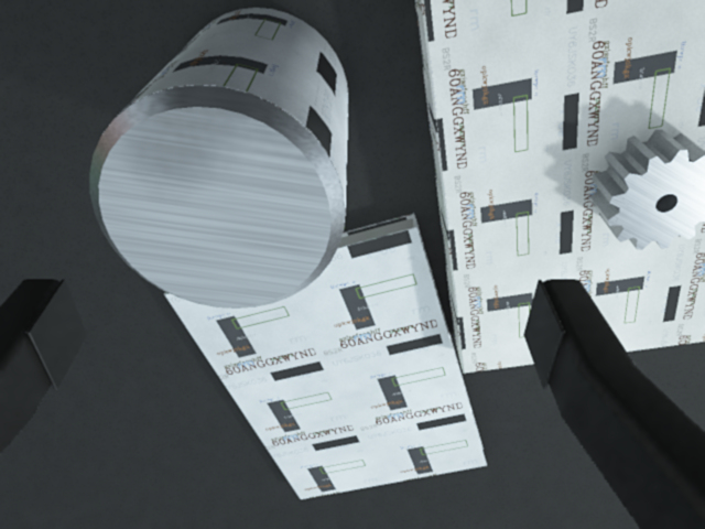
Of the book @ <348, 368> and the box @ <543, 152>, the lower depth value goes to the box.
Of the can @ <230, 164> and the surface at <653, 290>, the lower depth value goes to the can @ <230, 164>.
Of the surface at <625, 173> and the surface at <261, 510>, the lower depth value goes to the surface at <625, 173>.
Of the surface at <288, 96> and the gear @ <648, 182>, the lower depth value goes to the surface at <288, 96>.
Of the surface at <205, 146> and the surface at <346, 390>, the lower depth value goes to the surface at <205, 146>.
The depth at the surface at <310, 52> is 20cm.
